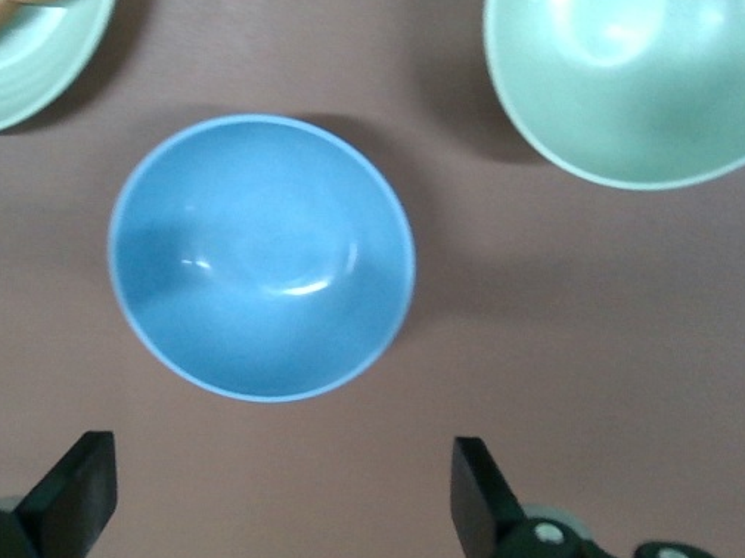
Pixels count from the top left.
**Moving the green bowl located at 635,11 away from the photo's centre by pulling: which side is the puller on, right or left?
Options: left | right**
right

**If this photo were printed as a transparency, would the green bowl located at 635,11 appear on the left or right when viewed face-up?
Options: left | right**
right

